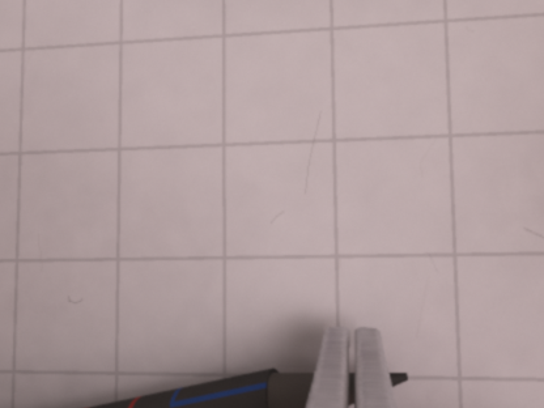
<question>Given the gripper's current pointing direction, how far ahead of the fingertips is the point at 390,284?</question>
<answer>Approx. 1.2 centimeters</answer>
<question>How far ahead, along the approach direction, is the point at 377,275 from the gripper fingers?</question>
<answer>Approx. 1.3 centimeters</answer>
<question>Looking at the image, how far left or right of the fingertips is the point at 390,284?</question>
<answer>0.8 centimeters right</answer>
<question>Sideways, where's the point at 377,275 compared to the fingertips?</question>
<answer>0.5 centimeters right</answer>
